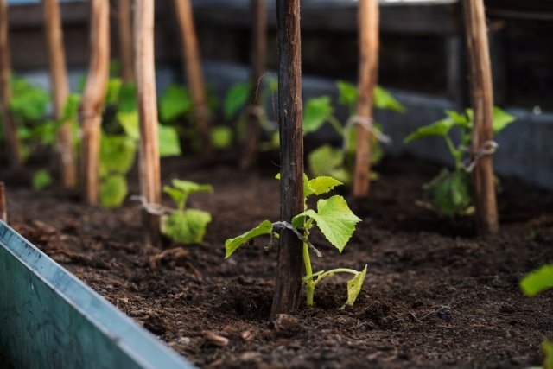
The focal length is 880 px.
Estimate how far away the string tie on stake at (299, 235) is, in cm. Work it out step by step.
Edges: (268, 244), (322, 255)
True size ≈ 14.7 cm
Size in the image = √((322 - 268)² + (255 - 244)²) = 55 px
Distance from the camera = focal length · true size / size in the image = 880 · 14.7 / 55 = 235.2 cm
